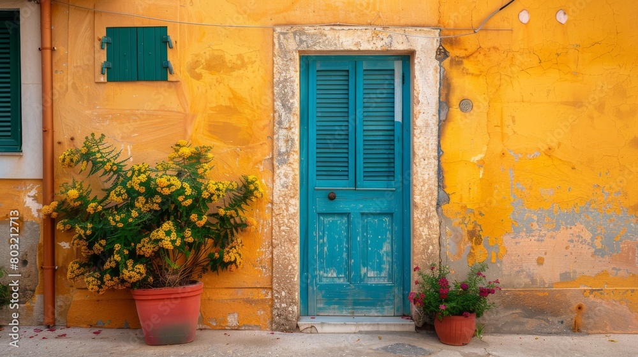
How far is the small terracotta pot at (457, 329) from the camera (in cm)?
435.9
